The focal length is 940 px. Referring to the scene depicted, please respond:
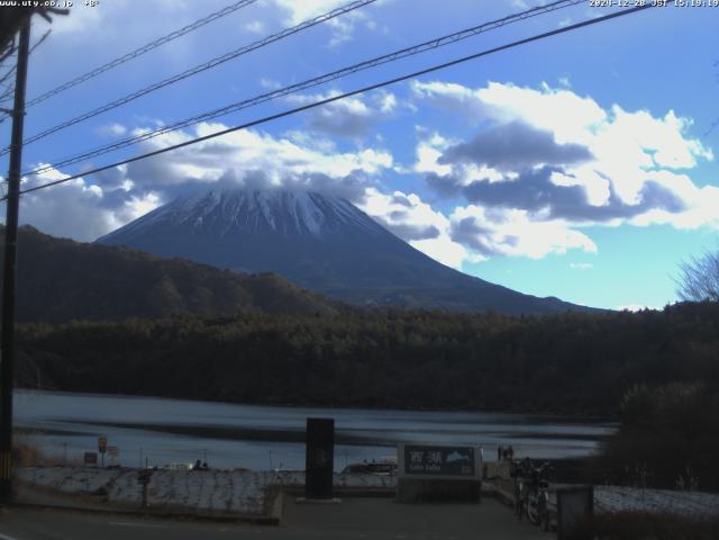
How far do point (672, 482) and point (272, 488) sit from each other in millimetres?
24447

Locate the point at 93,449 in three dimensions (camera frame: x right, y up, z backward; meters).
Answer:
(-14.89, -10.04, -52.84)

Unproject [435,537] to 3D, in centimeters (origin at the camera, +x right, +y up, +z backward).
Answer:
(122, -430, -1519)

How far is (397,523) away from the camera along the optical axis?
16781 millimetres

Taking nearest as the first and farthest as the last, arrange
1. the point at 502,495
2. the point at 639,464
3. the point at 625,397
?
the point at 502,495 → the point at 639,464 → the point at 625,397

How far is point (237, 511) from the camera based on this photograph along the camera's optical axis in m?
17.5

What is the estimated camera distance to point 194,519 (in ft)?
54.1

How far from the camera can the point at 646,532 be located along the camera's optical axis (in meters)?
12.2

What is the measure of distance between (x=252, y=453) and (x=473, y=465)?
3678 centimetres

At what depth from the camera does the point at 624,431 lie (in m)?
46.5

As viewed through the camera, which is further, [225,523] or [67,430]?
[67,430]

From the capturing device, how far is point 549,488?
20.3m

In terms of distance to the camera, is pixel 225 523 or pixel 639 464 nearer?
pixel 225 523

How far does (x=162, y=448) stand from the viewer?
56625mm

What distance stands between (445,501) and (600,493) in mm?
4126

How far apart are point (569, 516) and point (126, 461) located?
36296mm

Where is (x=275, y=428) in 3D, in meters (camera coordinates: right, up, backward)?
(-7.06, -13.31, -79.50)

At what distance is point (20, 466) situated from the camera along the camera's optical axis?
24969 mm

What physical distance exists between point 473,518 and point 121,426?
2445 inches

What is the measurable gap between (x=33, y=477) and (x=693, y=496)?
15525 mm

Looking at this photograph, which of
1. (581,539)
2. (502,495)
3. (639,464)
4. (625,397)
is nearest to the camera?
(581,539)

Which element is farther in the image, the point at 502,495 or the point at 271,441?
the point at 271,441

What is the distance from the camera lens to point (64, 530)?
14.7 meters
